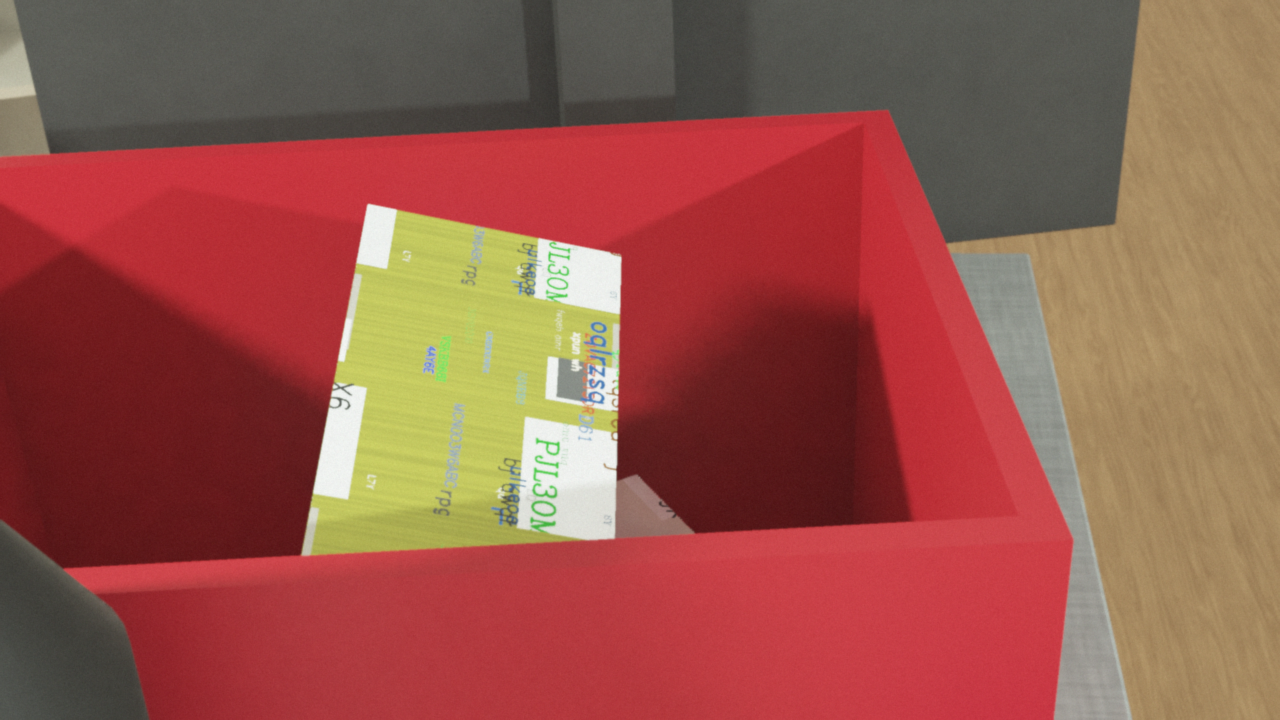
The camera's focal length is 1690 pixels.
(1) Please identify which of the surface at (97,480) and the surface at (470,488) is nearest the camera.
Solution: surface at (470,488)
(2) How far into the scene is the surface at (198,399), counting from the camera? [centimeters] Roughly is fine. Digits only.
Solution: 75
(3) Checking: how far is the surface at (97,480) from the surface at (235,388)? [centimeters] Roughly is fine. Digits only.
Solution: 8
(4) how about the surface at (597,160), is it farther than 200 centimeters from the camera
Solution: no
